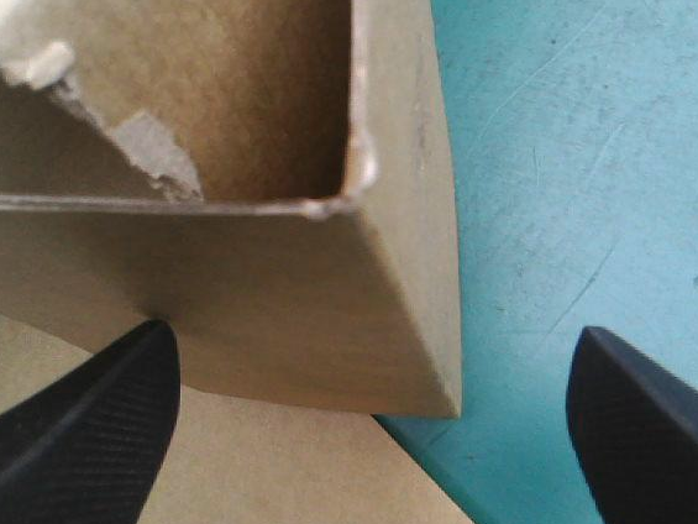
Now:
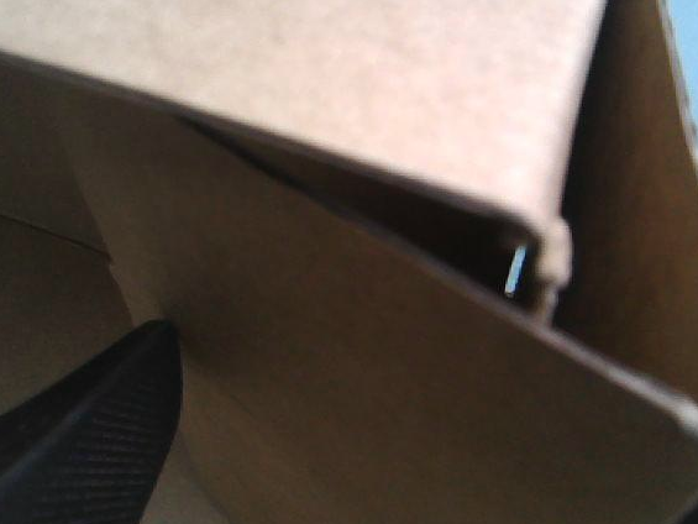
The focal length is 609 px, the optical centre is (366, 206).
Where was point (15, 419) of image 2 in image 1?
on the gripper
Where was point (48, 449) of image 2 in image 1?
on the gripper
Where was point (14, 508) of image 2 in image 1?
on the gripper
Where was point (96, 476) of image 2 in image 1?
on the gripper
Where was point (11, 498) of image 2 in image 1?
on the gripper
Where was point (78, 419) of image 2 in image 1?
on the gripper
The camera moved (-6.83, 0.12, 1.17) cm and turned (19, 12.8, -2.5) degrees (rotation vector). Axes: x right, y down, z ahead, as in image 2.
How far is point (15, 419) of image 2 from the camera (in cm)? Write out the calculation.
Same point in image 1: it moves with the camera, so can't triangulate
Depth ≈ 8.2 cm
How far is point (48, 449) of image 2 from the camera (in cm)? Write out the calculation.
Same point in image 1: it moves with the camera, so can't triangulate
Depth ≈ 7.5 cm
